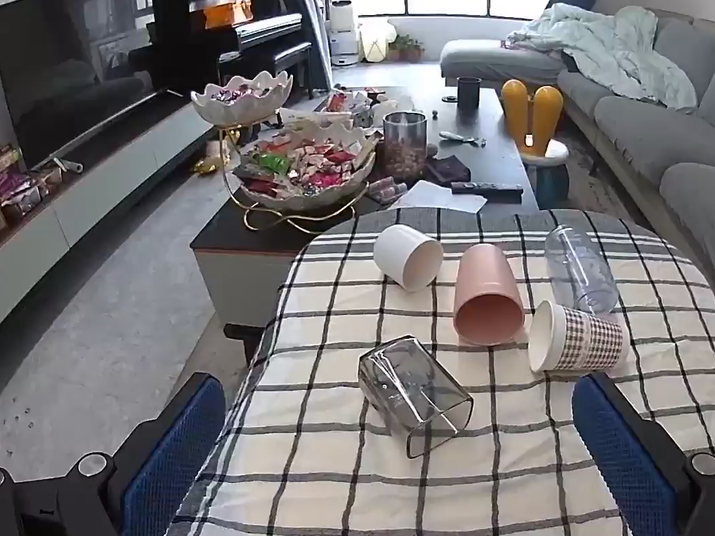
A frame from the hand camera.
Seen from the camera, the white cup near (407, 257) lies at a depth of forty-seven centimetres.
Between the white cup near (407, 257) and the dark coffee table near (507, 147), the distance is eighty centimetres.
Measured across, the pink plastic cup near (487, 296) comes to seven centimetres.
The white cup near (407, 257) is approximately nine centimetres in width.
